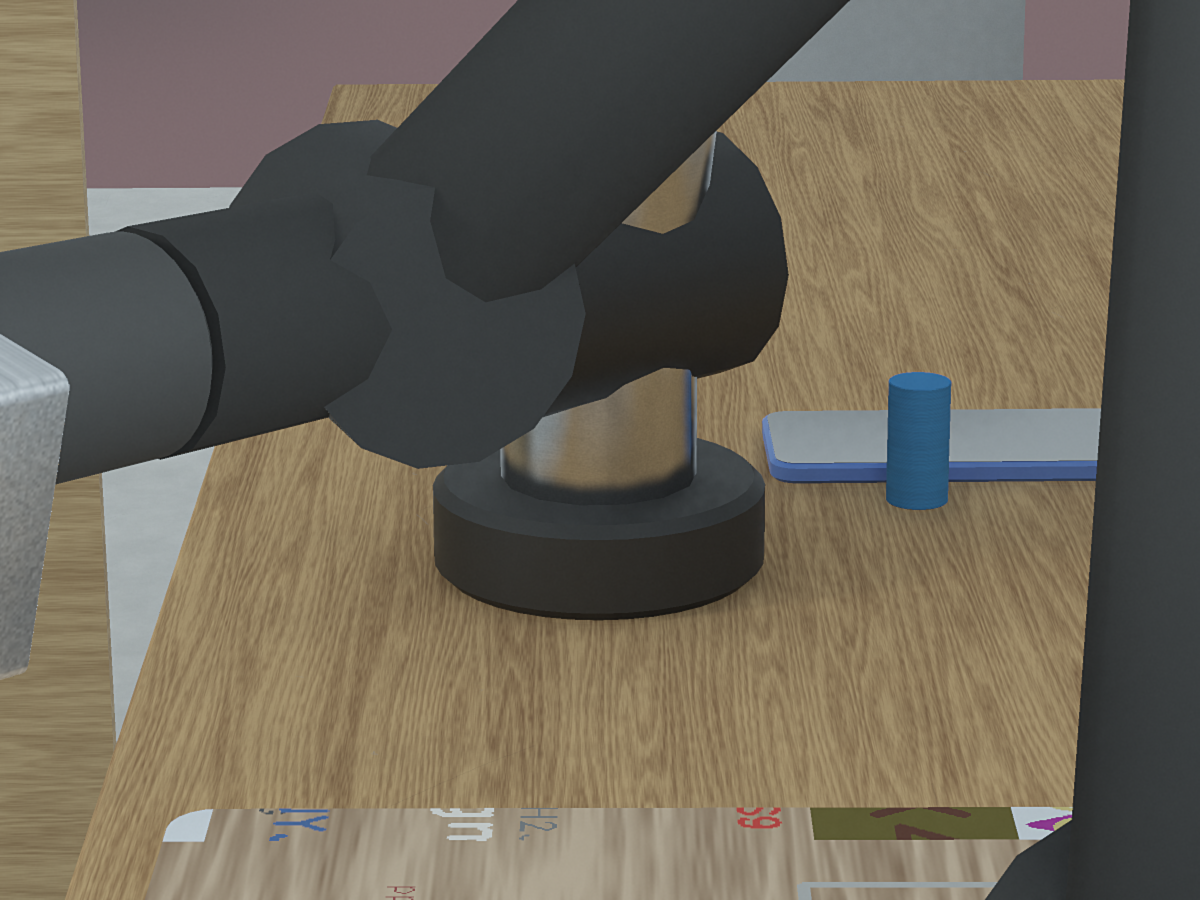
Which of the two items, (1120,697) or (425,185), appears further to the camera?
(425,185)

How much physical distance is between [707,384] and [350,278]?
0.79 m

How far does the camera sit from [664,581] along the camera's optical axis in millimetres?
1164

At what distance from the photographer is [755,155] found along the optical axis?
184.8cm

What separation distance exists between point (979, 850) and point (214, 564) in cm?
35.6

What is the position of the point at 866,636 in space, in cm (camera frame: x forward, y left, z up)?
(115.2, -9.1, -6.4)

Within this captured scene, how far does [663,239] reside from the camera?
1148 millimetres

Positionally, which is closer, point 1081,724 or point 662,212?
point 1081,724

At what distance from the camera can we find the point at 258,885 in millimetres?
964

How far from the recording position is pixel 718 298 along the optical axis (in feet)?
3.82

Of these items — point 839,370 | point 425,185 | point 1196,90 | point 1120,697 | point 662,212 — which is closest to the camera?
point 1196,90

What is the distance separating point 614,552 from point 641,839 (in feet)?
0.60

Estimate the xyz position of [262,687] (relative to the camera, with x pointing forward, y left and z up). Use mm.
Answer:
(1110, 112, -79)

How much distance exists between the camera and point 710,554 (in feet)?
3.84

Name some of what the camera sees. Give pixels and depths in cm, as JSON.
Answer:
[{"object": "phone", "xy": [971, 447], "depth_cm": 132.4}]

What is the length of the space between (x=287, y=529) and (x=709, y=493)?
172 mm

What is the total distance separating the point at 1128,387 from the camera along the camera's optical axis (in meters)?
0.60

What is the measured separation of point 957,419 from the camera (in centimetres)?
135.9
